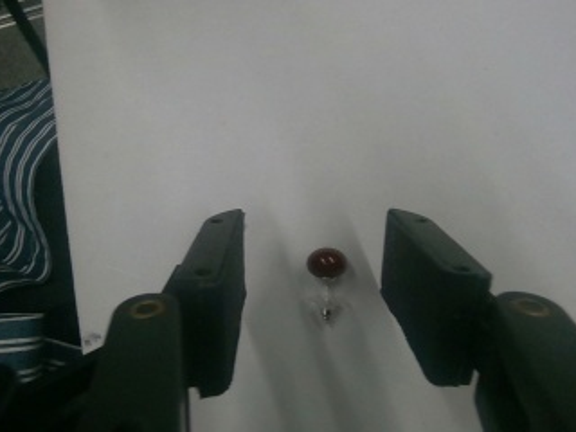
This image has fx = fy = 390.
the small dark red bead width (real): 0.4 inches
